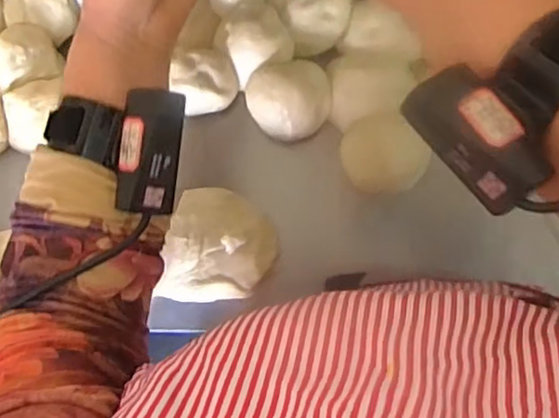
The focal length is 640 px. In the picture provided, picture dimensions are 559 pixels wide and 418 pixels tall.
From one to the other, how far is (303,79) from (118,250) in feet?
0.788

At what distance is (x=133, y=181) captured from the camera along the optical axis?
0.353 meters

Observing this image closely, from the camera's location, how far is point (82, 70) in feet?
1.251

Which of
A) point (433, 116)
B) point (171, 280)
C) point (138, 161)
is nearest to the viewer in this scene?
point (433, 116)

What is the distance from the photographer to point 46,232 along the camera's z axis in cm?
36.0

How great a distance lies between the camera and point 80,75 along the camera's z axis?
0.381 metres

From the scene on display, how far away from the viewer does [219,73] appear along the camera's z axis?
21.21 inches

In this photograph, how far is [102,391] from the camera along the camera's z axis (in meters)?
0.319

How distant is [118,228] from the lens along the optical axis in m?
0.373

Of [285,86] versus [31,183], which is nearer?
[31,183]

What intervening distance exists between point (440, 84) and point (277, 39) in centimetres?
25.0

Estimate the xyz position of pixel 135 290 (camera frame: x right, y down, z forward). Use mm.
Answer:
(-90, 51, 393)

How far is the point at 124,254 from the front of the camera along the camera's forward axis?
0.373 metres

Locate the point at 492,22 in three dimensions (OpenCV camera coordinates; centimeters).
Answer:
(10.1, -8.9, 32.9)

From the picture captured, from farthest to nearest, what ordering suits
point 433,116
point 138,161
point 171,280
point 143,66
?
point 171,280 → point 143,66 → point 138,161 → point 433,116

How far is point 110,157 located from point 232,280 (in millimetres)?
191

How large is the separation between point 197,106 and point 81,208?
8.24 inches

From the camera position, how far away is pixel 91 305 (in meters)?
0.364

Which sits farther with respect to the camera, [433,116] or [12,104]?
[12,104]

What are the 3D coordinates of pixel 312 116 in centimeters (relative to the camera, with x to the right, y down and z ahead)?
(2.6, -7.6, 54.6)

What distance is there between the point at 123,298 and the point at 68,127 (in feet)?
0.352

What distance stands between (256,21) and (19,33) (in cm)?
20.7
